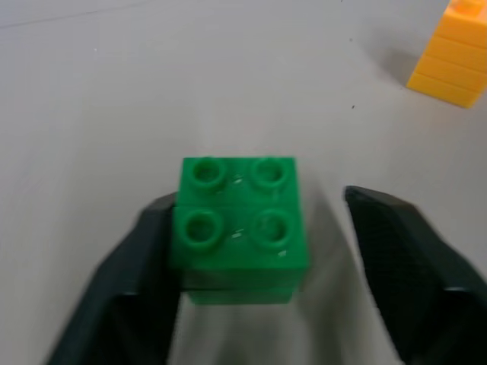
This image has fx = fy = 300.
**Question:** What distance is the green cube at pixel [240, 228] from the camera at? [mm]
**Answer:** 74mm

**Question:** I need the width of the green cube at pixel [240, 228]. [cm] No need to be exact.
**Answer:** 3cm

